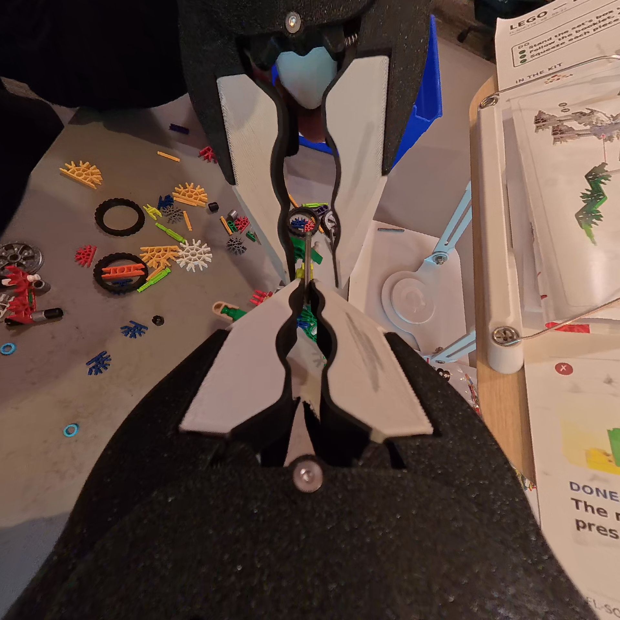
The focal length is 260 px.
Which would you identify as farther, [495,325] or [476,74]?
[476,74]

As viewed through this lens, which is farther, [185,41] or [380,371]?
[185,41]

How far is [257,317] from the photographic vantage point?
10.3cm

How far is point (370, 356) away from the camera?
86 mm

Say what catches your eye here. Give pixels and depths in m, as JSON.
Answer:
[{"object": "thin grey metal rod", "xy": [307, 255], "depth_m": 0.144}]

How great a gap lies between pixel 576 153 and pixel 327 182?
267mm

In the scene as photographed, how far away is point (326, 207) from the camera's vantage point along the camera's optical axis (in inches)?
13.84

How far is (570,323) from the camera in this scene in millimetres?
140

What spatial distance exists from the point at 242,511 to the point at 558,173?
0.775 feet

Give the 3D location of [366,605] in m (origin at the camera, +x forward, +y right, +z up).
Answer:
(0.037, 0.008, -0.042)

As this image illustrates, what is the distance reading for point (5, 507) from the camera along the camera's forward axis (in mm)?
197

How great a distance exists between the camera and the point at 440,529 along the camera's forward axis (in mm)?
45

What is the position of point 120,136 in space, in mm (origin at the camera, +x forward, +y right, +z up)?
(315, -229, 210)

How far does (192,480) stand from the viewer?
51mm

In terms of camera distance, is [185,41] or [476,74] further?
[476,74]

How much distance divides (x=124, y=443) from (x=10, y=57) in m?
0.40

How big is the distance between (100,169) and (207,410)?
1.190 feet

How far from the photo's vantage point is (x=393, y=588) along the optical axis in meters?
0.04
